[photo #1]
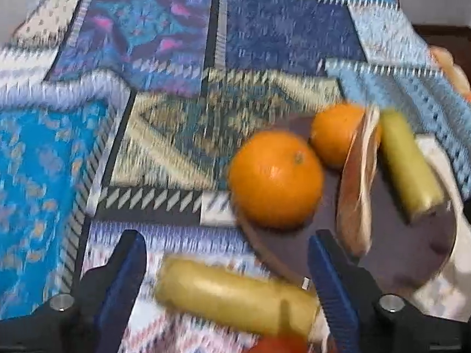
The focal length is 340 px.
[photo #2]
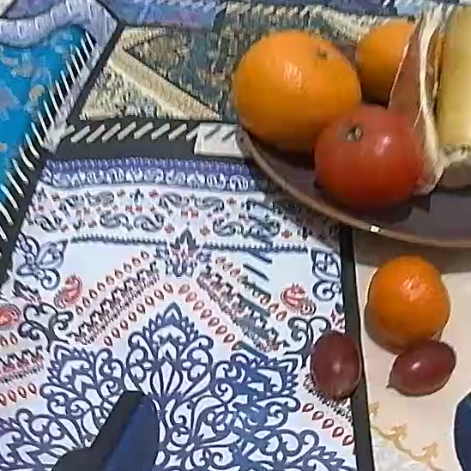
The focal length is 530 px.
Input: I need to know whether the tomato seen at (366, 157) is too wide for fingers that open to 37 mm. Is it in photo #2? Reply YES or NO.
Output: YES.
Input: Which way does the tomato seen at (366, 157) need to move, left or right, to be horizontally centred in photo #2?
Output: Left.
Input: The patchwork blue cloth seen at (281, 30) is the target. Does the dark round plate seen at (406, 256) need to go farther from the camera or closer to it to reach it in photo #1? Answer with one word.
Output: Farther.
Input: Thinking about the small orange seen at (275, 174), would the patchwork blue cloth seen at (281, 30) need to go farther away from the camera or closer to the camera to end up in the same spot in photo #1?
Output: Closer.
